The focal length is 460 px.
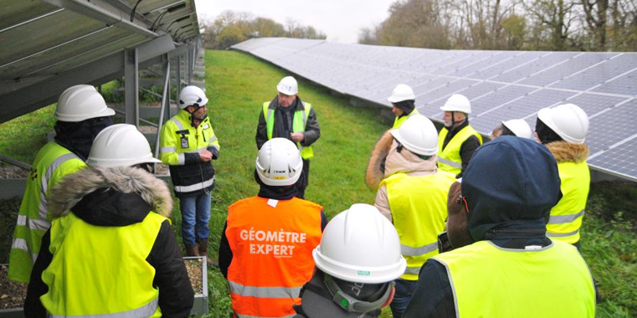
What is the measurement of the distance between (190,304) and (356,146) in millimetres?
8069

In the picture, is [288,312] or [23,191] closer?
[288,312]

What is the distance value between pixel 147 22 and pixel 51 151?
3117 mm

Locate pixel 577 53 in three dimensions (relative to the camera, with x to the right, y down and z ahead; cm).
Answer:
(566, -229, 1000)

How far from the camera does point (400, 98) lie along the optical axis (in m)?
5.44

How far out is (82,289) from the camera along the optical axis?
2.13 m

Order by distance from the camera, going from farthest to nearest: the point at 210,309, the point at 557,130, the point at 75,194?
the point at 210,309 → the point at 557,130 → the point at 75,194

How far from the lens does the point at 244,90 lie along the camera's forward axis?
661 inches

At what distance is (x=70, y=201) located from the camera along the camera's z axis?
2.13 meters

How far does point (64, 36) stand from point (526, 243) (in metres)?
3.53

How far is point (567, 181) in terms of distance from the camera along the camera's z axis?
3.16 meters

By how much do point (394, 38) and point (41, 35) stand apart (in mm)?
29383

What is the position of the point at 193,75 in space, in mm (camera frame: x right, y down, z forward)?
(-4948, -3307, 18392)

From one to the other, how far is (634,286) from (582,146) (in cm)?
241

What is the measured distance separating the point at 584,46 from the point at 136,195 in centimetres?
1668

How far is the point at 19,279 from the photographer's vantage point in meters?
2.92

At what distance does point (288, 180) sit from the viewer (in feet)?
8.90

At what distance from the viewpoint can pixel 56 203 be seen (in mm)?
2162

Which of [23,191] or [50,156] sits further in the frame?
[23,191]

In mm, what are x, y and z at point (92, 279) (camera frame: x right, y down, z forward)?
(-1032, 553, 2126)

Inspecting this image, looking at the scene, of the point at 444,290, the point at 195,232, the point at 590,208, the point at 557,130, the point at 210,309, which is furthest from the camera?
the point at 590,208

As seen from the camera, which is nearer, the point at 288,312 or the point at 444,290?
the point at 444,290

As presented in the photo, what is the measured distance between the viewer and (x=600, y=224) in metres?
6.05
